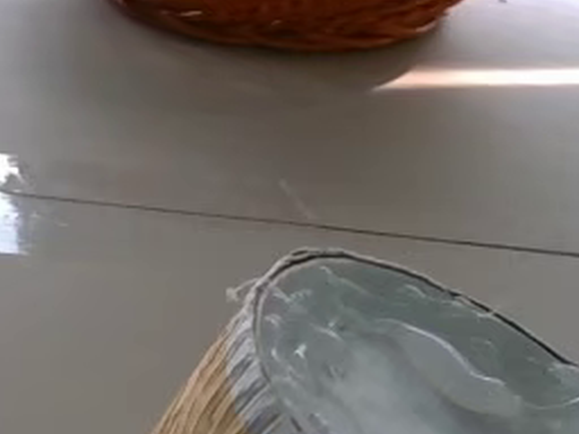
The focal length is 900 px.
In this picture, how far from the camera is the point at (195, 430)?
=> I'd say 94 mm.
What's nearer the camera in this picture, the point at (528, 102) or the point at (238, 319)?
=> Looks like the point at (238, 319).
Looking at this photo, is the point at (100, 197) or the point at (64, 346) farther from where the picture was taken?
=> The point at (100, 197), I'd say.
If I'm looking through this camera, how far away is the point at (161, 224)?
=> 266 mm or so.
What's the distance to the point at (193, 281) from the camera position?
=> Close to 245 mm.
